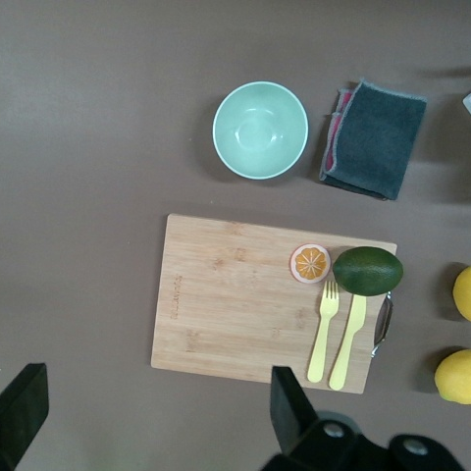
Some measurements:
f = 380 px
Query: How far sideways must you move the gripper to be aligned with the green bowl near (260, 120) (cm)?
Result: right by 11.3 centimetres
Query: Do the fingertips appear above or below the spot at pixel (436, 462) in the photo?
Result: above
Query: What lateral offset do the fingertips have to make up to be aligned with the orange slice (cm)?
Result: right by 18.9 centimetres
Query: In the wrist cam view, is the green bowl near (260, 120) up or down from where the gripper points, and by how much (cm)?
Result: up by 17.6 centimetres
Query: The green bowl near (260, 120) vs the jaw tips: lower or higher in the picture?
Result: higher
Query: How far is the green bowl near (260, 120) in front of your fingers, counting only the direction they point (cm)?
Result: 37.0 centimetres
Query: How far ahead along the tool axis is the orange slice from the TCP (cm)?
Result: 37.4 centimetres
